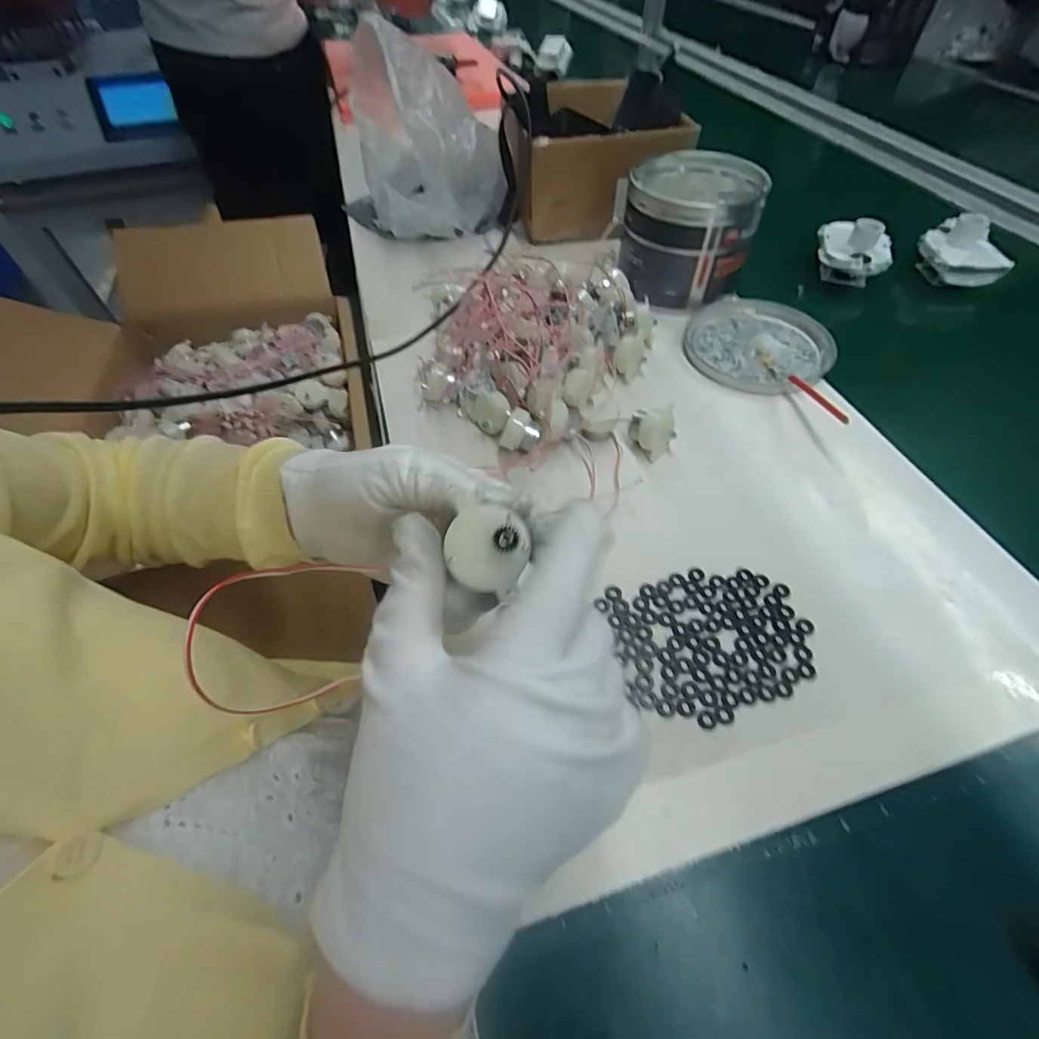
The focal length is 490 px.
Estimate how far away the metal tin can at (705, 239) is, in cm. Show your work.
Edge pixels: (695, 150), (695, 308)
Actual size ≈ 16.2 cm
Size in the image = 308 - 150 = 158 px
Depth = focal length * actual size / size in the image = 490 * 16.2 / 158 = 50.2 cm
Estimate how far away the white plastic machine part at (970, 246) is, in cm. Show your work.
Edge pixels: (916, 266), (1014, 266)
Actual size ≈ 10.7 cm
Size in the image = 1014 - 916 = 98 px
Depth = focal length * actual size / size in the image = 490 * 10.7 / 98 = 53.5 cm
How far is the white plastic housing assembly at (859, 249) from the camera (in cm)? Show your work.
Edge pixels: (816, 253), (892, 252)
Actual size ≈ 8.3 cm
Size in the image = sqrt((892 - 816)^2 + (253 - 252)^2) = 76 px
Depth = focal length * actual size / size in the image = 490 * 8.3 / 76 = 53.5 cm
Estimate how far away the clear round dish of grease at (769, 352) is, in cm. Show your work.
Edge pixels: (683, 331), (836, 360)
Actual size ≈ 14.8 cm
Size in the image = sqrt((836 - 683)^2 + (360 - 331)^2) = 156 px
Depth = focal length * actual size / size in the image = 490 * 14.8 / 156 = 46.5 cm
